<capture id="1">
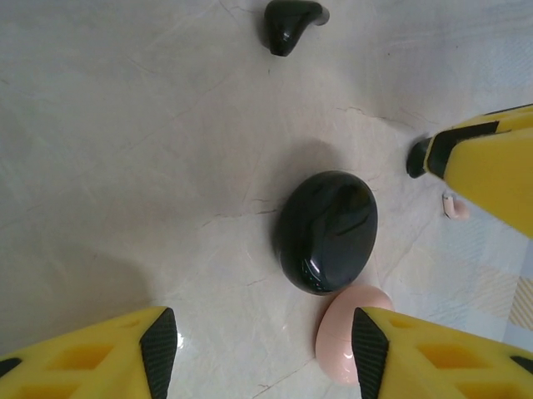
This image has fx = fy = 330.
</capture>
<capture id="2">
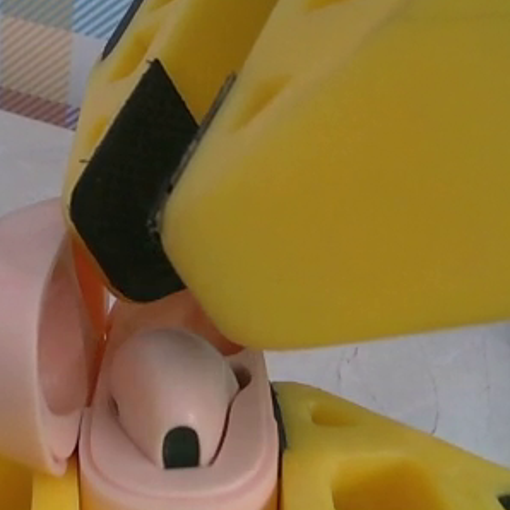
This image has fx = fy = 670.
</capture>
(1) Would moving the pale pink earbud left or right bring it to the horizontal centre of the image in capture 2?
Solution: right
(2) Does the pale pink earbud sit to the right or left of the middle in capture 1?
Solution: right
